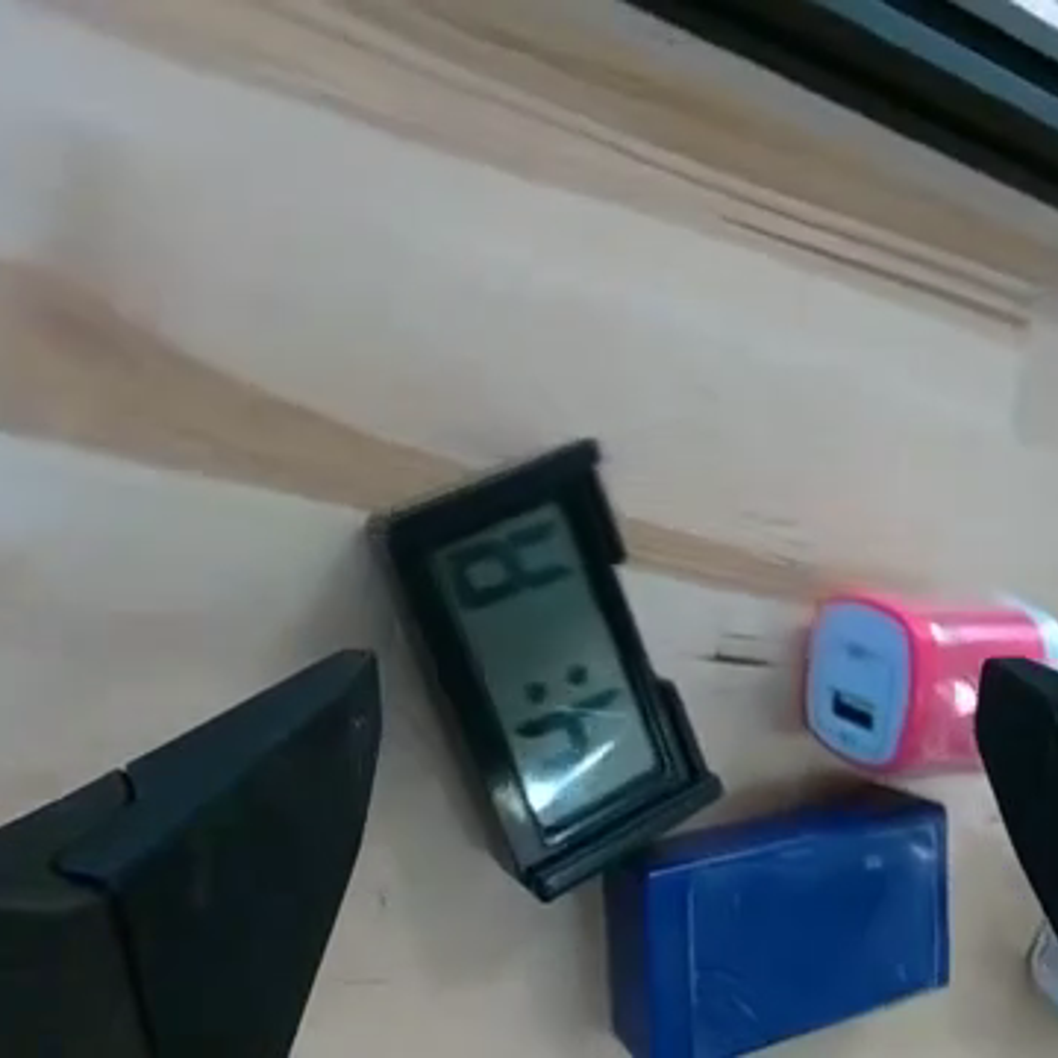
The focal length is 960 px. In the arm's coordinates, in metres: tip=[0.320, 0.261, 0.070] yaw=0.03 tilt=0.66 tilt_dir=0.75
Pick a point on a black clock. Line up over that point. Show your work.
Black clock: at (542, 662)
Going straight down, the gripper lands at: (523, 679)
Gap right in the image ~ 0.003 m
Gap up in the image ~ 0.002 m
Image right, in the arm's axes = (cos(yaw), sin(yaw)) = (cos(0.03), sin(0.03)) = (1.000, 0.030)
Image up, in the arm's axes = (-sin(yaw), cos(yaw)) = (-0.030, 1.000)
Move = gap right * image right + gap up * image up = 0.003 * (1.000, 0.030) + 0.002 * (-0.030, 1.000) = (0.003, 0.002) m
Target = tip + move = (0.320, 0.261) + (0.003, 0.002) = (0.323, 0.263) m
Distance to move = sqrt(0.003**2 + 0.002**2) = 0.004 m
Lined up before moving (within 0.02 m)? 0.004 < 0.02, so yes
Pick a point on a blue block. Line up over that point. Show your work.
Blue block: at (780, 924)
Going straight down, the gripper lands at: (523, 679)
Gap right in the image ~ 0.044 m
Gap up in the image ~ -0.042 m
Image right, in the arm's axes = (cos(yaw), sin(yaw)) = (cos(0.03), sin(0.03)) = (1.000, 0.030)
Image up, in the arm's axes = (-sin(yaw), cos(yaw)) = (-0.030, 1.000)
Move = gap right * image right + gap up * image up = 0.044 * (1.000, 0.030) + (-0.042) * (-0.030, 1.000) = (0.045, -0.041) m
Target = tip + move = (0.320, 0.261) + (0.045, -0.041) = (0.365, 0.220) m
Distance to move = sqrt(0.045**2 + (-0.041)**2) = 0.061 m
Lined up before moving (within 0.02 m)? 0.061 >= 0.02, so no
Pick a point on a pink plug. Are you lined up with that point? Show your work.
Pink plug: at (906, 674)
Going straight down, the gripper lands at: (523, 679)
Gap right in the image ~ 0.059 m
Gap up in the image ~ -0.001 m
Image right, in the arm's axes = (cos(yaw), sin(yaw)) = (cos(0.03), sin(0.03)) = (1.000, 0.030)
Image up, in the arm's axes = (-sin(yaw), cos(yaw)) = (-0.030, 1.000)
Move = gap right * image right + gap up * image up = 0.059 * (1.000, 0.030) + (-0.001) * (-0.030, 1.000) = (0.059, 0.001) m
Target = tip + move = (0.320, 0.261) + (0.059, 0.001) = (0.379, 0.262) m
Distance to move = sqrt(0.059**2 + 0.001**2) = 0.059 m
Lined up (within 0.02 m)? 0.059 >= 0.02, so no
